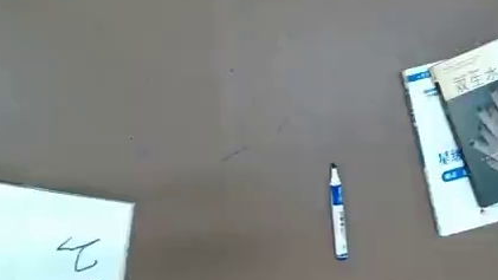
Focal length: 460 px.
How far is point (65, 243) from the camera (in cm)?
61.4
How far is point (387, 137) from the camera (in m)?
0.635
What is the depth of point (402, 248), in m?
0.650
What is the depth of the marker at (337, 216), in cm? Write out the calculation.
True span: about 13.7 cm
Endpoints: (334, 163), (341, 260)
Span in pixels = sqrt((341 - 334)^2 + (260 - 163)^2) = 97 px
Distance = focal length * true span / span in pixels = 460 * 13.7 / 97 = 65.0 cm
